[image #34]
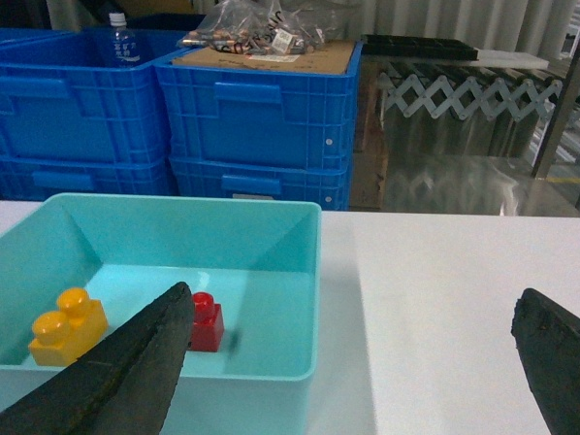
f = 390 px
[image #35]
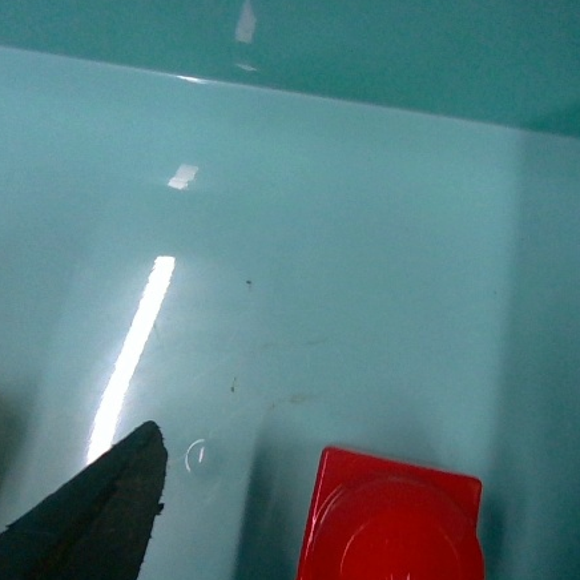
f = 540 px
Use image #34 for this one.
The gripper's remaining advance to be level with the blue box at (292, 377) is 0.08m.
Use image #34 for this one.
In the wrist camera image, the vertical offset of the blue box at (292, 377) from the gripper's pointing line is 0.15m down.
